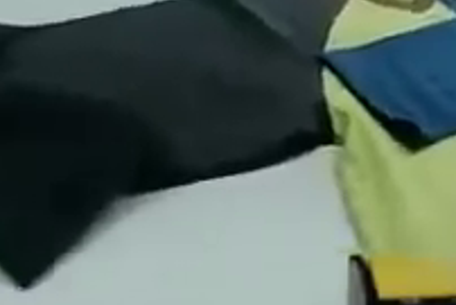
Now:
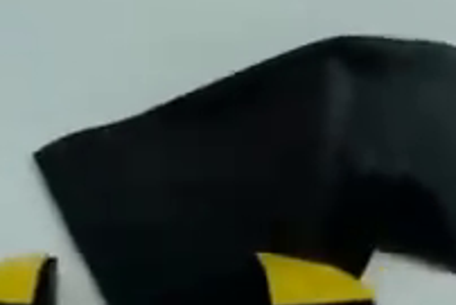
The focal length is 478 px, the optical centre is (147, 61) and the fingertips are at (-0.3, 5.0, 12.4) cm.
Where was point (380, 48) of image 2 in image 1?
[2, 35]
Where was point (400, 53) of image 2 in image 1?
[20, 35]
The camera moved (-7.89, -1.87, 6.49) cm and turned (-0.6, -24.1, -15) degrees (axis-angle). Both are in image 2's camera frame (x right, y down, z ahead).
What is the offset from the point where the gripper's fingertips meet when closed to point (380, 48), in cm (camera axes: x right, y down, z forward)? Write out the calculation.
Match in image 1: (2, 35)
Lens distortion: too large to triangulate
Estimated depth ≈ 19.3 cm
Right of the camera ≈ 10.3 cm
Down from the camera ≈ -0.6 cm
From the fingertips = (right, down, depth) - fingertips = (10.3, -0.6, 19.3) - (-0.3, 5.0, 12.4) = (10.6, -5.6, 6.9) cm
Between the fingers? no
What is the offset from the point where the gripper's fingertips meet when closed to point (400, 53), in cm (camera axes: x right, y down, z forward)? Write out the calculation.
Match in image 1: (20, 35)
Lens distortion: too large to triangulate
Estimated depth ≈ 19.6 cm
Right of the camera ≈ 11.6 cm
Down from the camera ≈ -0.4 cm
From the fingertips = (right, down, depth) - fingertips = (11.6, -0.4, 19.6) - (-0.3, 5.0, 12.4) = (11.9, -5.4, 7.2) cm
Between the fingers? no
